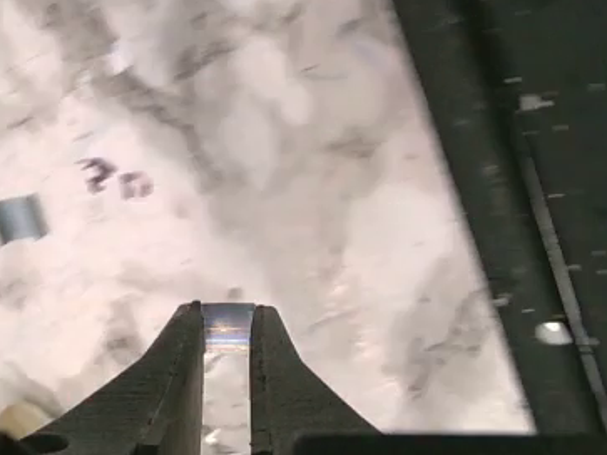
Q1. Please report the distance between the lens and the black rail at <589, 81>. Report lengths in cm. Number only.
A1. 17.4

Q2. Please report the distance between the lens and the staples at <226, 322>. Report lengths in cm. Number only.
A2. 14.9

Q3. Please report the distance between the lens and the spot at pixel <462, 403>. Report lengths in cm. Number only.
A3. 20.7

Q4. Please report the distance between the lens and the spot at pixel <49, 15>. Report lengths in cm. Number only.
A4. 17.7

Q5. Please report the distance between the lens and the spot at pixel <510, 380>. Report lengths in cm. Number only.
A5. 20.3

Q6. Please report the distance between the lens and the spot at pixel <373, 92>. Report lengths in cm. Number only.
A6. 17.8

